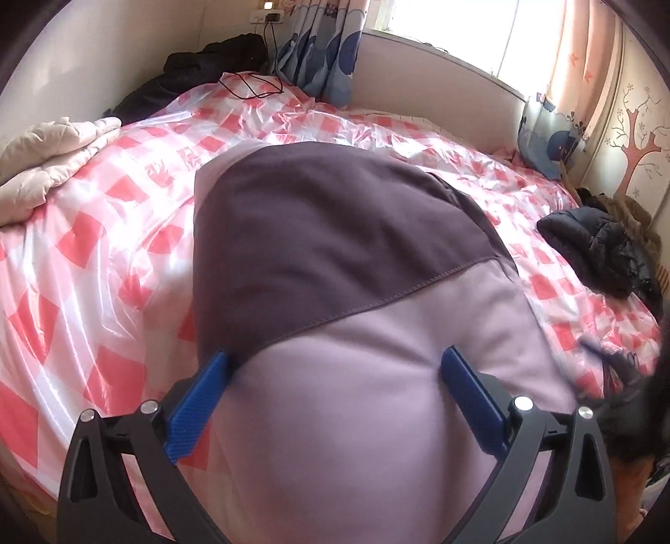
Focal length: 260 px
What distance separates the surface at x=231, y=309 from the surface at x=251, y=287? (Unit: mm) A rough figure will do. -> around 15 mm
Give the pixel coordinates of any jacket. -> x=348, y=301
